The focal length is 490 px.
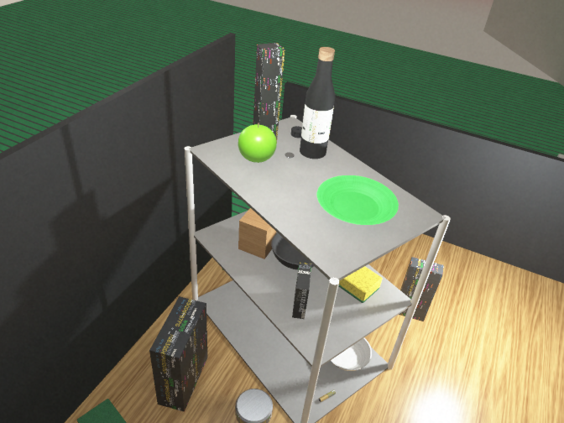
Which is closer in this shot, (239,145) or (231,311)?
(239,145)

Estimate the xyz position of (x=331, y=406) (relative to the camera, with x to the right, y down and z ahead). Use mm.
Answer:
(115, 458, 1139)

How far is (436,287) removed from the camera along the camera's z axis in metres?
1.282

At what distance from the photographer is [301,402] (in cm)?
114.2

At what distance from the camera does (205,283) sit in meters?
1.417

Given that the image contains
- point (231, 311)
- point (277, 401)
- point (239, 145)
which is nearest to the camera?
point (239, 145)

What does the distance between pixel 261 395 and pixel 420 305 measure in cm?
50.9

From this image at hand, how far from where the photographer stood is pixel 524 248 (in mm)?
1530

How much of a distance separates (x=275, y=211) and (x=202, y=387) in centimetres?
52.1

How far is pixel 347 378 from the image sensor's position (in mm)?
1200

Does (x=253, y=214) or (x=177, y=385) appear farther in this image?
(x=253, y=214)

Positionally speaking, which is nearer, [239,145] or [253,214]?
[239,145]

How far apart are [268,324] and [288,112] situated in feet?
2.379

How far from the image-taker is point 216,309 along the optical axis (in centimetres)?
133.7

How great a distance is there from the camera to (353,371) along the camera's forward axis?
121.8 centimetres

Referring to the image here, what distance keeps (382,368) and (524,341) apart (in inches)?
17.09

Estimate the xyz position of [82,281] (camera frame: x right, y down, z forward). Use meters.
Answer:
(-0.535, 0.188, 1.303)

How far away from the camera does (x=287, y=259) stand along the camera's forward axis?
1.154 metres

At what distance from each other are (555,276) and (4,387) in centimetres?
159.2

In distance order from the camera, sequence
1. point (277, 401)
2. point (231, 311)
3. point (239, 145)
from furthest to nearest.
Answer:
point (231, 311)
point (277, 401)
point (239, 145)

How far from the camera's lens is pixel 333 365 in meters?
1.227

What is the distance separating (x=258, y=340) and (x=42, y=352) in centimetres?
55.5

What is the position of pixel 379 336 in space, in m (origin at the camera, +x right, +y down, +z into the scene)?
(0.266, 0.339, 1.318)
